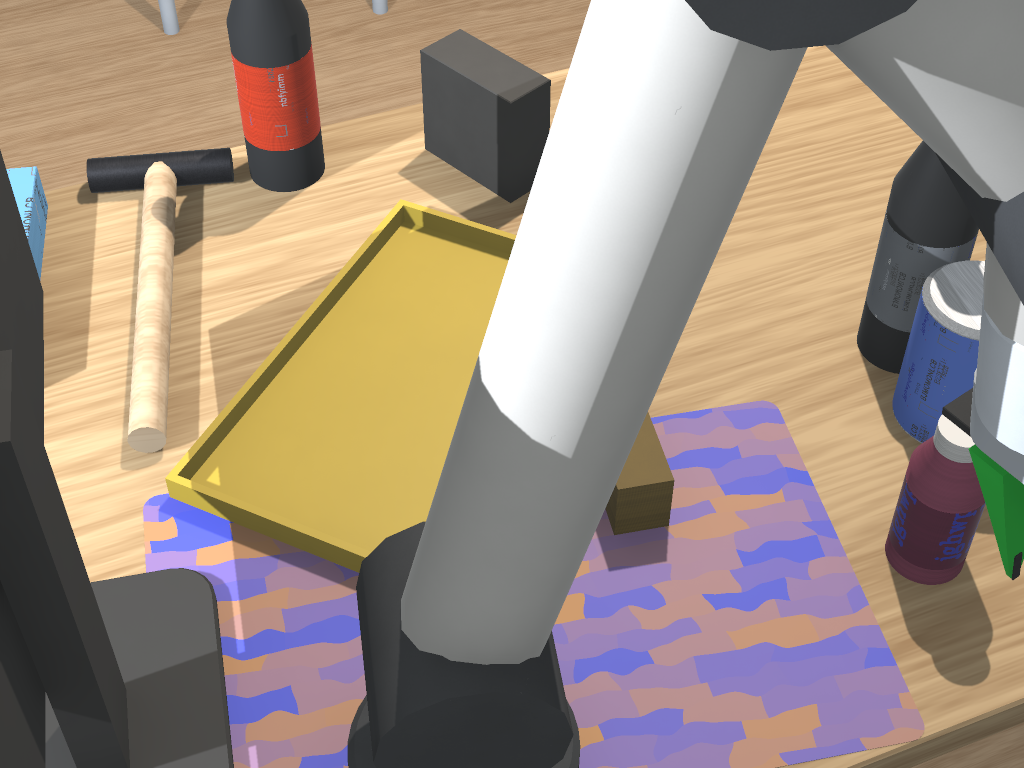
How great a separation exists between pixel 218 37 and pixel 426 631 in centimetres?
218.7

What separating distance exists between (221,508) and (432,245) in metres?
0.289

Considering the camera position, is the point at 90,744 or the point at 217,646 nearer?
the point at 90,744

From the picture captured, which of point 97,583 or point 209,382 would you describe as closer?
point 97,583

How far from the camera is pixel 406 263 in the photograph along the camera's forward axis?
1.108 m

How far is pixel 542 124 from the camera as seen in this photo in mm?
1137

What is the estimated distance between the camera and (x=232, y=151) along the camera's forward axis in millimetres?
1209

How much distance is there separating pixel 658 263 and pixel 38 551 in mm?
321

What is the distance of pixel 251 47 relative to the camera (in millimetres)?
1078

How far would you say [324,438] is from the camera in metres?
0.985

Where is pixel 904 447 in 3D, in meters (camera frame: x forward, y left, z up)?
(0.985, -0.260, -0.042)

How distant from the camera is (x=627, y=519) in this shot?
36.37 inches

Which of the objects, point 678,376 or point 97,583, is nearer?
point 97,583

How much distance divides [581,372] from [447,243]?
584 millimetres

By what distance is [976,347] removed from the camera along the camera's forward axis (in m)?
0.909

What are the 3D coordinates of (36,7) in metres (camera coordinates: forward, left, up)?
(2.749, 0.879, 0.696)

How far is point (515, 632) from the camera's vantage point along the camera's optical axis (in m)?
0.666
